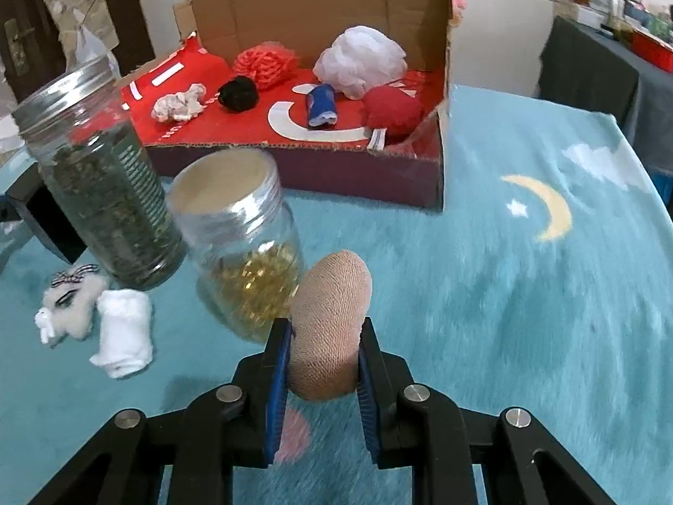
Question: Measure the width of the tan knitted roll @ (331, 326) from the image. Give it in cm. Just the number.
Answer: 2.4

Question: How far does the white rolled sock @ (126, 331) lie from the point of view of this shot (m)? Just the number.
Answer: 0.141

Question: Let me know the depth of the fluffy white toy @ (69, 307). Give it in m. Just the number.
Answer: 0.163

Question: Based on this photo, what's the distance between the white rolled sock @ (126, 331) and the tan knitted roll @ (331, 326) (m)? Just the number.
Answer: 0.108

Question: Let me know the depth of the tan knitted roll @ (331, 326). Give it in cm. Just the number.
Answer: 9.8

